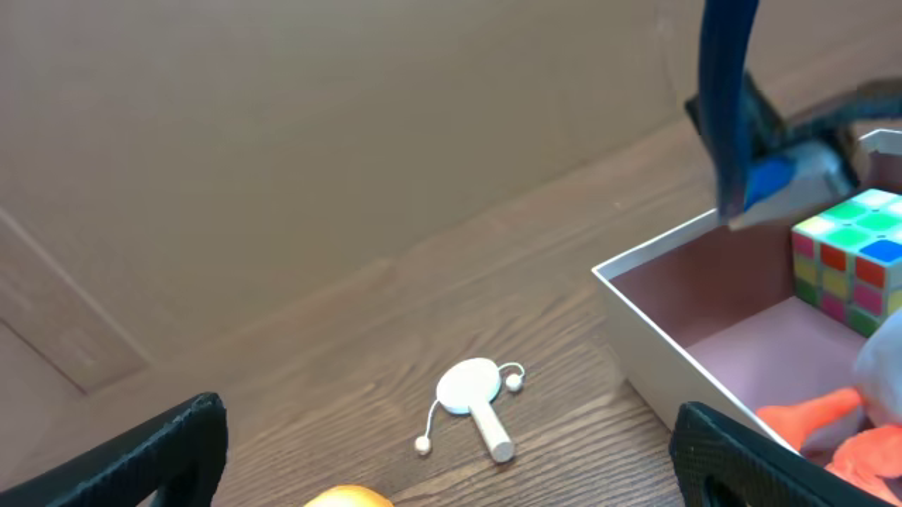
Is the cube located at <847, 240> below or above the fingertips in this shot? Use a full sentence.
In the shot, the cube located at <847, 240> is above the fingertips.
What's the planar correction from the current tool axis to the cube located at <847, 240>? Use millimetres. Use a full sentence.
In gripper coordinates, pointing the fingers straight at the cube located at <847, 240> calls for a shift of 218 millimetres right and 30 millimetres down.
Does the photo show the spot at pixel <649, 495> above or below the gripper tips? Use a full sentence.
In the photo, the spot at pixel <649, 495> is below the gripper tips.
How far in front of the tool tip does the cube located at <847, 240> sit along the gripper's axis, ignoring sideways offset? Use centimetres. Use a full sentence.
The cube located at <847, 240> lies ahead of the gripper tips, along the gripper axis, by 15.8 centimetres.
